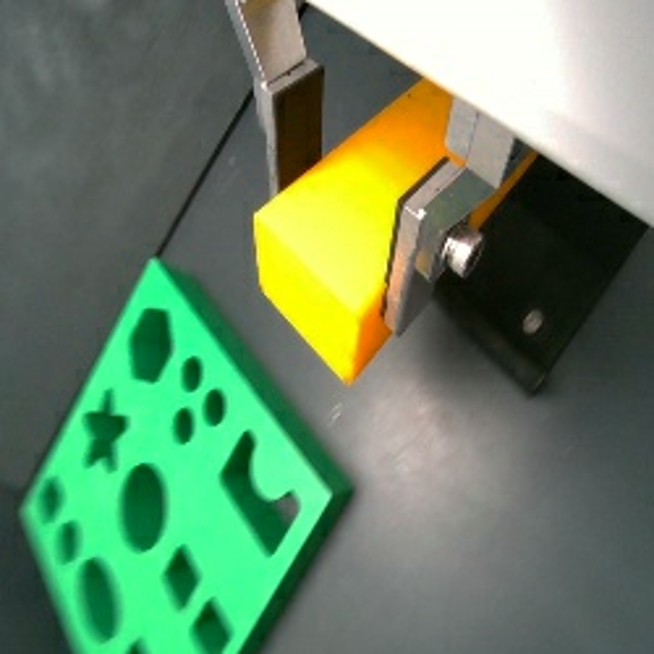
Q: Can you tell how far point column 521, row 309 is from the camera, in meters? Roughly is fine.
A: 0.28 m
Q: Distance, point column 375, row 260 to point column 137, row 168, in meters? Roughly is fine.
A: 0.34 m
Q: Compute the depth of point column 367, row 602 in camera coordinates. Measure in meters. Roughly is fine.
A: 0.30 m
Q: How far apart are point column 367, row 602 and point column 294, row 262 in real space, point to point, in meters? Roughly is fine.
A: 0.24 m
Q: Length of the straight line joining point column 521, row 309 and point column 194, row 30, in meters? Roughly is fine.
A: 0.34 m
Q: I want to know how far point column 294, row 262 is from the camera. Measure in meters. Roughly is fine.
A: 0.14 m
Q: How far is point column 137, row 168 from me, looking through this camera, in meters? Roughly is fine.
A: 0.40 m
